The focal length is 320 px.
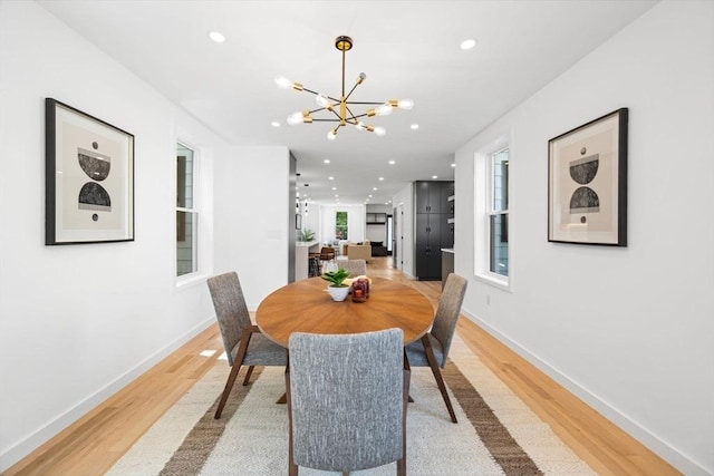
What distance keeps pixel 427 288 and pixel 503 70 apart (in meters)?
5.03

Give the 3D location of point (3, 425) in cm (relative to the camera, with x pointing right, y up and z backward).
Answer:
(-178, -94, -161)

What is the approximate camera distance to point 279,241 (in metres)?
4.68

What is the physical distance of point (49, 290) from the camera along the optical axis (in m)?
1.88

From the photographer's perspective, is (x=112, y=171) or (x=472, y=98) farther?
(x=472, y=98)

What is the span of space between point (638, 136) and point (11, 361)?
3.69m

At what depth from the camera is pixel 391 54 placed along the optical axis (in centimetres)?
224

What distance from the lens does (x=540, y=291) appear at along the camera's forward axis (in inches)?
112

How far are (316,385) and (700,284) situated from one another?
1.92 metres

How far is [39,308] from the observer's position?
5.97 ft

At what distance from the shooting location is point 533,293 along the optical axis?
2936 mm

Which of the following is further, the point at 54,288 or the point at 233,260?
the point at 233,260

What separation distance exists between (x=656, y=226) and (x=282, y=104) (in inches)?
120

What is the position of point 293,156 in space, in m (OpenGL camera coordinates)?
(-1.04, 1.34, -5.26)

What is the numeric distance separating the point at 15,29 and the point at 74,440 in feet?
7.46

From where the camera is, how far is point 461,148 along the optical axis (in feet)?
15.7

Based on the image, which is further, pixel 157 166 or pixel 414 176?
pixel 414 176

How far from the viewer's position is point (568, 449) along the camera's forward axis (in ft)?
5.82

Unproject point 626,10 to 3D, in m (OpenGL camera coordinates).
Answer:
(1.54, 1.30, -1.82)

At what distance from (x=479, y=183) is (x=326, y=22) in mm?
3039

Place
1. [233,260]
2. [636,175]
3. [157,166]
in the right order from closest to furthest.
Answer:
1. [636,175]
2. [157,166]
3. [233,260]

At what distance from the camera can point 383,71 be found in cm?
248

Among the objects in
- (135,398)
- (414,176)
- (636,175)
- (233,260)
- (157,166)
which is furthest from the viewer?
(414,176)
